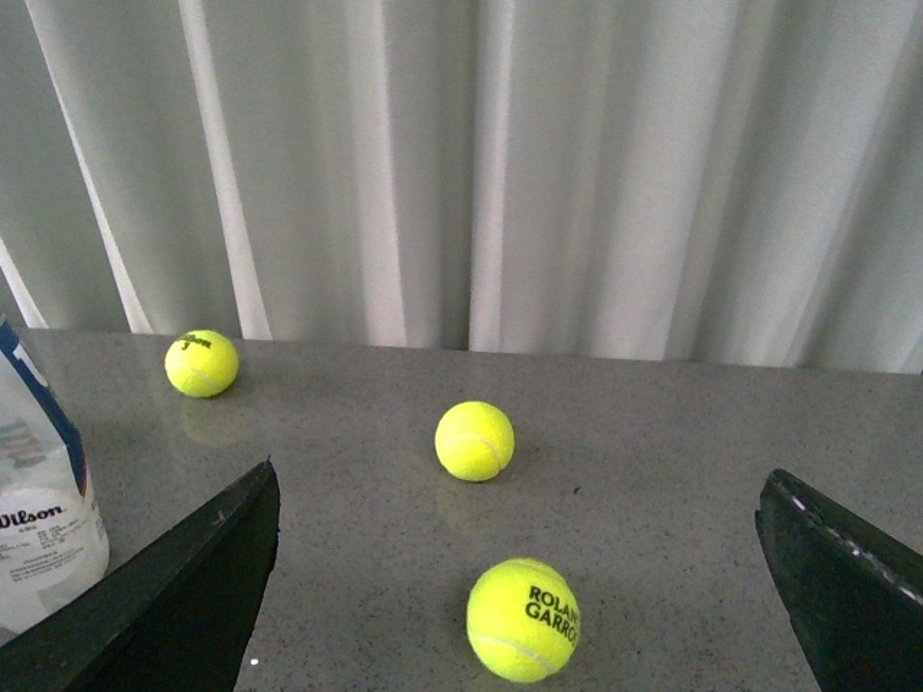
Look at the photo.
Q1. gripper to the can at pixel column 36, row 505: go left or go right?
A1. left

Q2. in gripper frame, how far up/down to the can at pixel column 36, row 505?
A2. 16.7 centimetres down

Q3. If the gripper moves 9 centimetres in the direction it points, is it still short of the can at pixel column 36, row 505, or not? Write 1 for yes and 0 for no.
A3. 1

